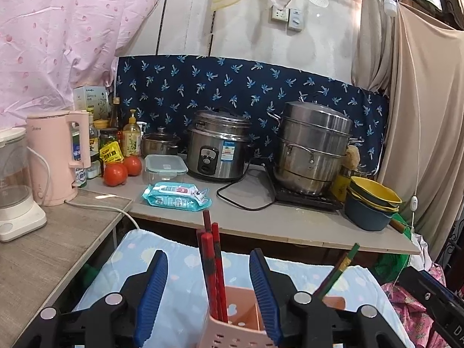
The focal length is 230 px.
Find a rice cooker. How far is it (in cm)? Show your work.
Position in the image: (218, 140)
Endpoints: (215, 181), (222, 111)
Span in pixels = √((222 - 215)² + (181 - 111)²) = 70 px
Actual span ≈ 27.2 cm
Distance from the camera = focal length · actual span / span in pixels = 230 · 27.2 / 70 = 89.4 cm
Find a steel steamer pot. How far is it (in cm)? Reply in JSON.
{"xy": [314, 132], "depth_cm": 70.7}
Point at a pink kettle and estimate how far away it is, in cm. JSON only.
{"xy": [49, 129], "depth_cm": 45.5}
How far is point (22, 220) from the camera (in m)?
0.398
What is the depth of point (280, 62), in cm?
103.1
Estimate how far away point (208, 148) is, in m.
0.847
